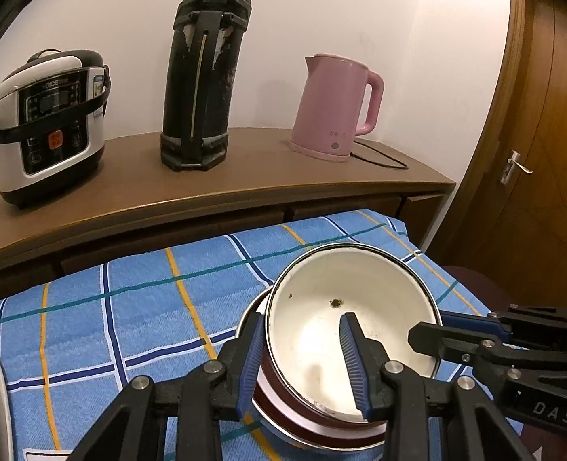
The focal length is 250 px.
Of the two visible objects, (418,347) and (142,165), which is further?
(142,165)

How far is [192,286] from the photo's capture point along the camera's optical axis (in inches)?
8.95

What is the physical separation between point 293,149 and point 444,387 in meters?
0.53

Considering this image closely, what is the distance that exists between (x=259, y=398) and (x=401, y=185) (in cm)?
55.0

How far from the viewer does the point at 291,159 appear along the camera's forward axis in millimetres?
473

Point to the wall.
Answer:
(339, 17)

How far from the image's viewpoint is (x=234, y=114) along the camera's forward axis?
25.42 inches

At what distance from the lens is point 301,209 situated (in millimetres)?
402

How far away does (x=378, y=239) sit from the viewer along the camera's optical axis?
0.36 m

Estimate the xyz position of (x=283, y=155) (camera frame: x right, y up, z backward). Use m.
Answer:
(-0.001, 0.150, -0.484)

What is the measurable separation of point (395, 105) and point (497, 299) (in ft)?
2.77

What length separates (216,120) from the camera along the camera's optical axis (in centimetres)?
33.9

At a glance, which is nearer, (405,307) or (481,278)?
(405,307)

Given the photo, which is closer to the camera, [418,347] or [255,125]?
[418,347]

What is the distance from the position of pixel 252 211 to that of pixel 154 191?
140mm

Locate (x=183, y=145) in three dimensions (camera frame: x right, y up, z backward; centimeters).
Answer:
(-14.4, 12.3, -32.2)

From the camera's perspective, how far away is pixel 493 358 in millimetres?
68

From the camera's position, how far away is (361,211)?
0.43 metres
